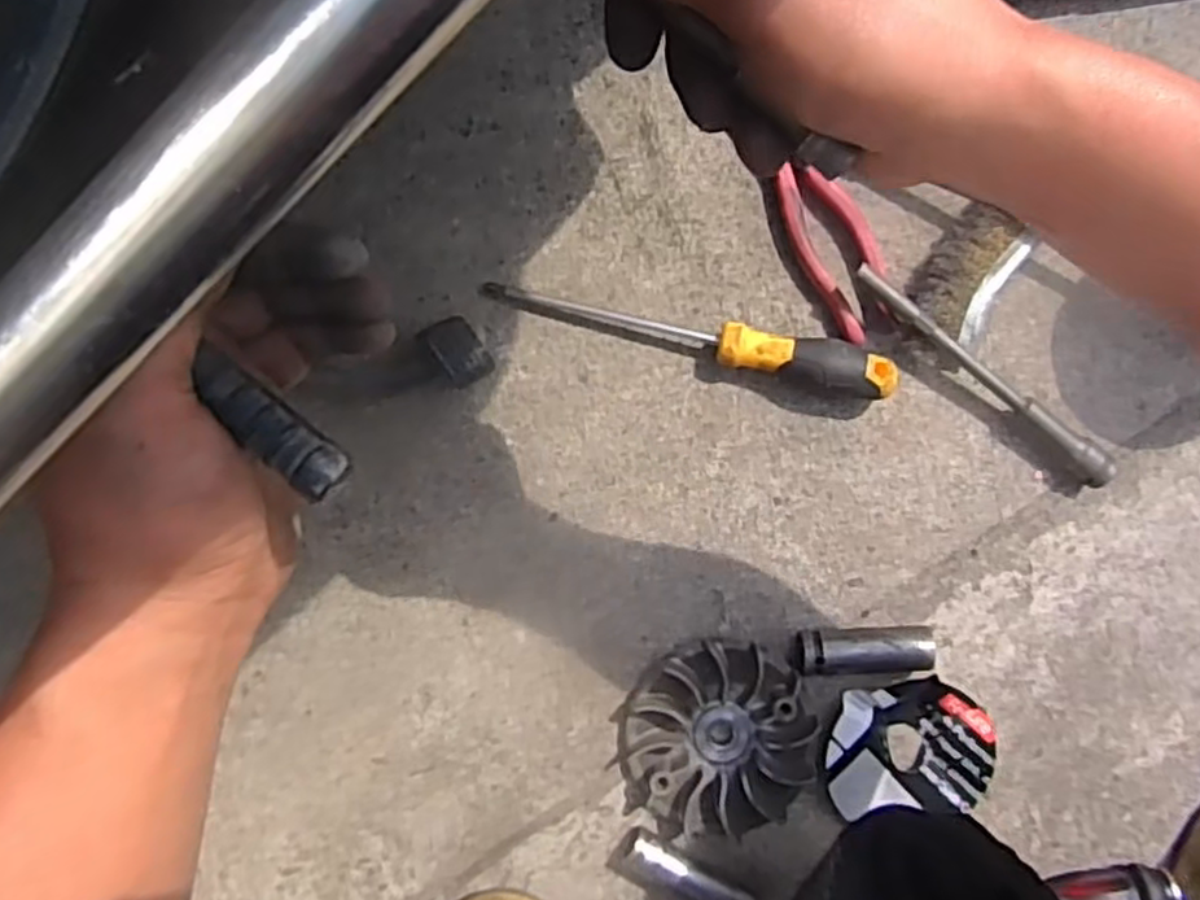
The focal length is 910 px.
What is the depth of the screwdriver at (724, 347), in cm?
54.4
